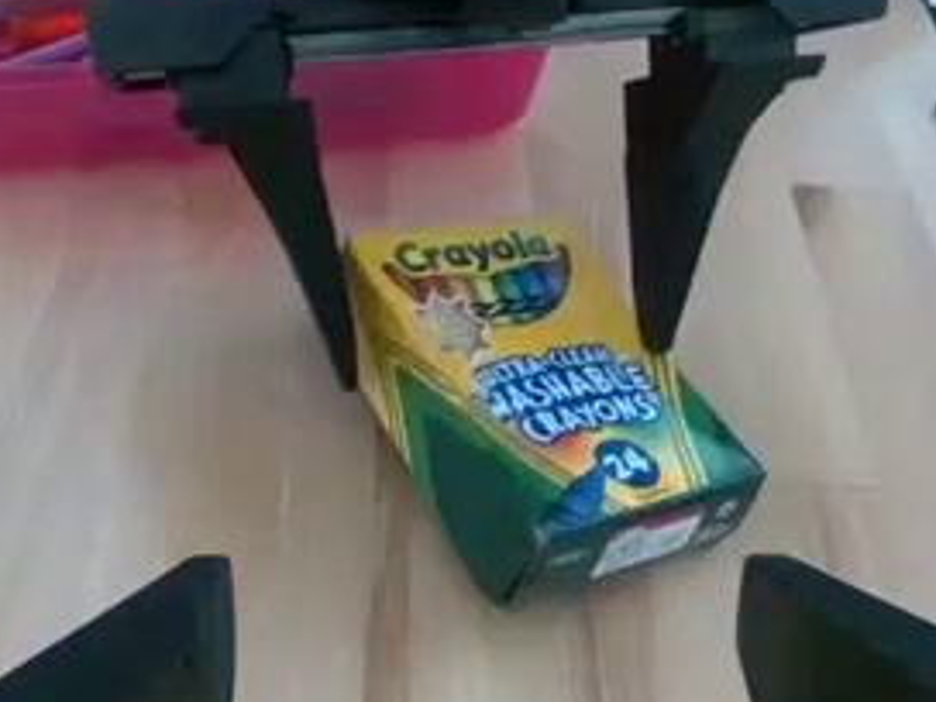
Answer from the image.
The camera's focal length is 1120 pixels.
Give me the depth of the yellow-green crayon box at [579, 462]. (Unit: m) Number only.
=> 0.26
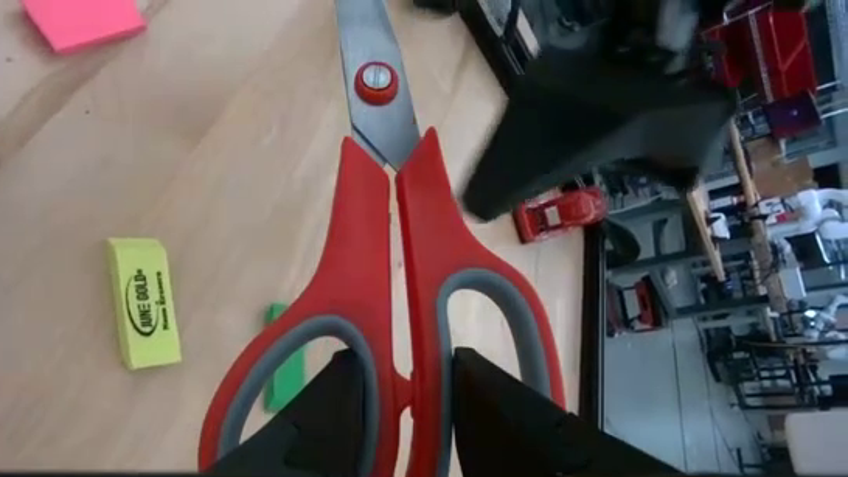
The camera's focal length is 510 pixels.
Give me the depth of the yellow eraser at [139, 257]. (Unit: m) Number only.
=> 0.19
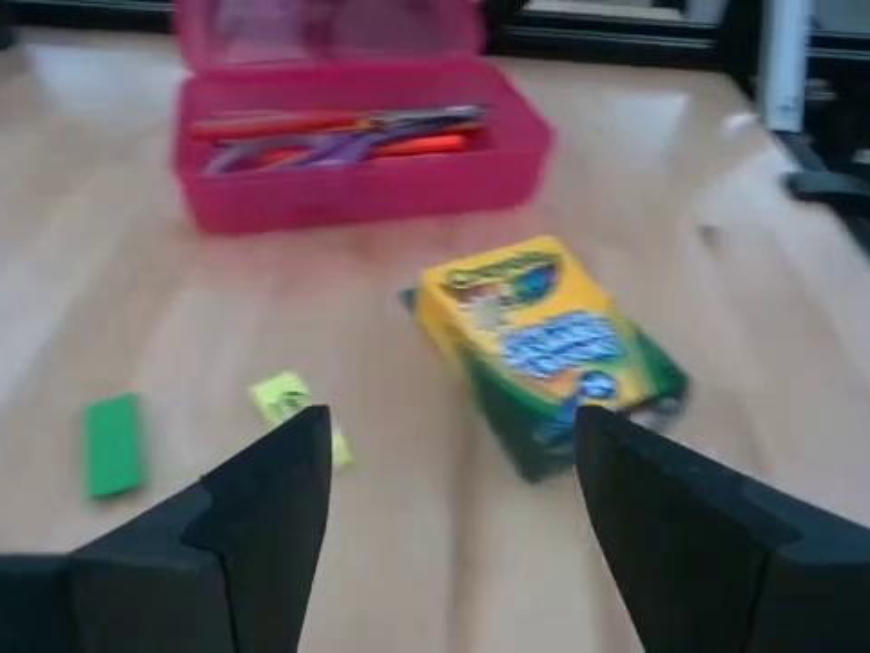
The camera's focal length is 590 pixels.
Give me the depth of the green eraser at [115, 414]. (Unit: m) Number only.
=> 0.23
